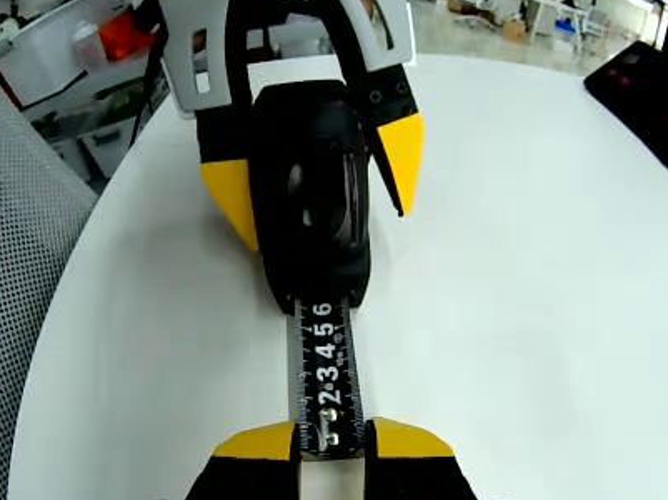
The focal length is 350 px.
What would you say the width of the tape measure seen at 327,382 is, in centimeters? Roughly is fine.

2 centimeters

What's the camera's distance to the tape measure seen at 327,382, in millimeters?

128 millimeters

